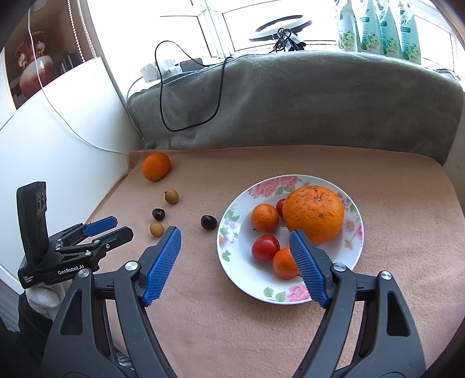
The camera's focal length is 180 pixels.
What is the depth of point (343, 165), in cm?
26.8
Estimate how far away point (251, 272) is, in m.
0.182
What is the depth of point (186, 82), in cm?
30.8
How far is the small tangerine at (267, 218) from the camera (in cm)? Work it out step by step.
True size ≈ 3.6 cm
Edges: (250, 218), (279, 218)
Size in the image = 279 - 250 = 29 px
Depth = focal length * true size / size in the image = 180 * 3.6 / 29 = 22.3 cm
